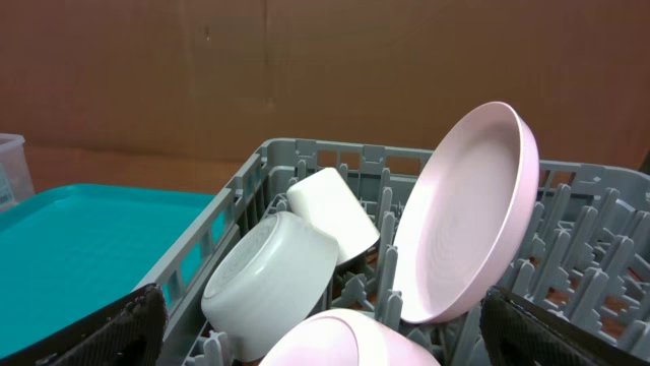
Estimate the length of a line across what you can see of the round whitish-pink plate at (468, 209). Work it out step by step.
Actual size ~ 16.4 cm
Opposite edges: (422, 321), (511, 108)
Size in the image = sqrt((511 - 422)**2 + (321 - 108)**2) = 231 px
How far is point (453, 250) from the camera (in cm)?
27.6
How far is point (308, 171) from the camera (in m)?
0.482
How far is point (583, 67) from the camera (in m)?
0.517
